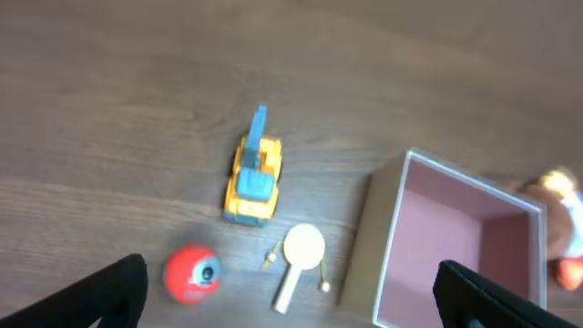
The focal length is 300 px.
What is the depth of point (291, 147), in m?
0.417
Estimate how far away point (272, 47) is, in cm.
46.8
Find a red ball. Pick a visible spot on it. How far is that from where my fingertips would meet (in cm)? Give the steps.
Where the fingertips would meet: pixel (290, 269), depth ≈ 9.5 cm
Red ball: pixel (193, 265), depth ≈ 28.6 cm
Forward = object depth - fingertip depth = 28.6 - 9.5 = 19.1 cm
Right of the fingertips ≈ -9.5 cm
Down from the fingertips ≈ 6.4 cm
Distance = sqrt(forward^2 + right^2 + down^2) = sqrt(19.1^2 + (-9.5)^2 + 6.4^2) = 22.3 cm
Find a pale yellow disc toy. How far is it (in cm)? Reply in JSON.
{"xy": [304, 244], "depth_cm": 36.6}
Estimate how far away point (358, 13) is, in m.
0.522
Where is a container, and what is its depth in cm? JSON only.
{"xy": [438, 218], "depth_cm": 43.2}
